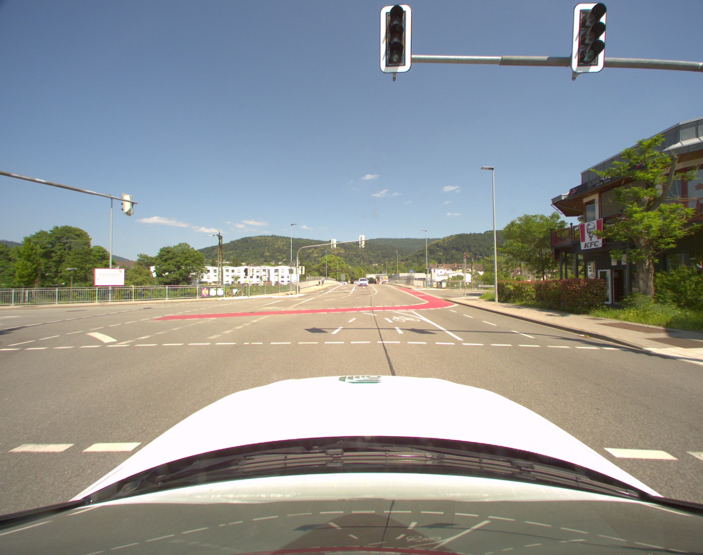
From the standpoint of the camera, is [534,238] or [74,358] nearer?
[74,358]

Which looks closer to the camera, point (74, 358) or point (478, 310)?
point (74, 358)

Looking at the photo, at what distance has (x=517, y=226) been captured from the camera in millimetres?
23869

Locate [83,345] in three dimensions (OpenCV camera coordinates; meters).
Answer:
(-7.05, 1.76, 6.79)

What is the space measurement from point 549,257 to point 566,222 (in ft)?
11.6

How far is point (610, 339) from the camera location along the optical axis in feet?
23.4

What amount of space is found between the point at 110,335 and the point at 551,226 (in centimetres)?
2924

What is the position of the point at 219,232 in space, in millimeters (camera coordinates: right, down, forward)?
(-18370, -5694, 35149)

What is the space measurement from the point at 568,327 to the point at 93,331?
1583cm

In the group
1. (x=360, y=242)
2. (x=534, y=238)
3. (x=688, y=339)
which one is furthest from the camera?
(x=360, y=242)

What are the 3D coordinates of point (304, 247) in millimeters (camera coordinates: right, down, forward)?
(-5687, -3119, 29059)

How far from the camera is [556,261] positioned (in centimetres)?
2442

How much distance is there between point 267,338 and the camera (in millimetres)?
7088

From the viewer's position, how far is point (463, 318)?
1083 centimetres

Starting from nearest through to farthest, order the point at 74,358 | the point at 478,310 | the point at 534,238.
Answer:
1. the point at 74,358
2. the point at 478,310
3. the point at 534,238

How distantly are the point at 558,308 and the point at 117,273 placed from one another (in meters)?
32.7

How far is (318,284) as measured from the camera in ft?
164

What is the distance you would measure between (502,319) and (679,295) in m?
6.15

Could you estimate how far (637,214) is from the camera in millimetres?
9771

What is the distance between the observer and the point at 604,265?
16.4 m

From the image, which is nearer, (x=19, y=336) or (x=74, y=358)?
(x=74, y=358)

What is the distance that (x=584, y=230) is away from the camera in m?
15.7

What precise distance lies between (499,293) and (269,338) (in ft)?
53.1
